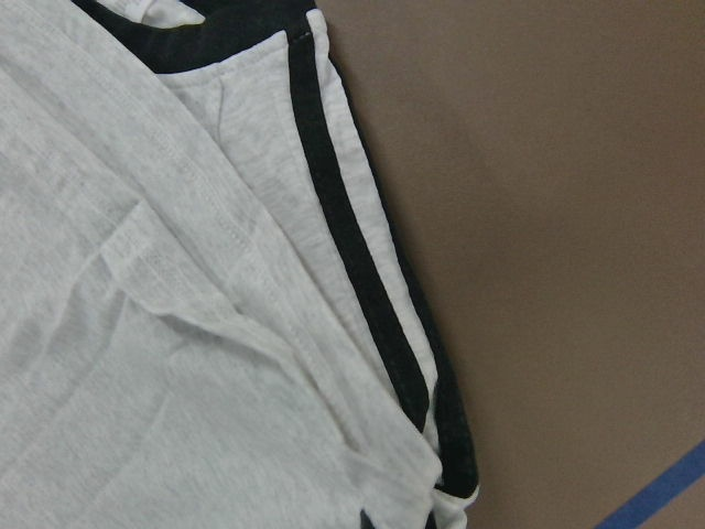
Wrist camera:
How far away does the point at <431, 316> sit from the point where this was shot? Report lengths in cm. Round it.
21 cm.

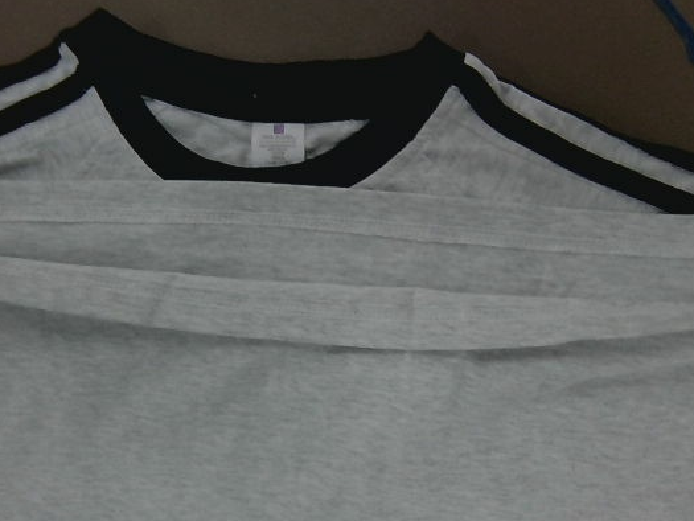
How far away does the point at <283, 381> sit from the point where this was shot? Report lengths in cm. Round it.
30 cm.

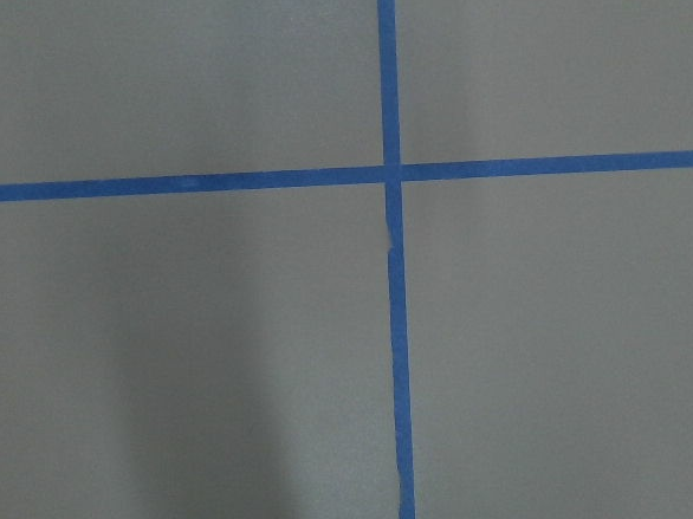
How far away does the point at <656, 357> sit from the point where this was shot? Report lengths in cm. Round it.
34 cm.

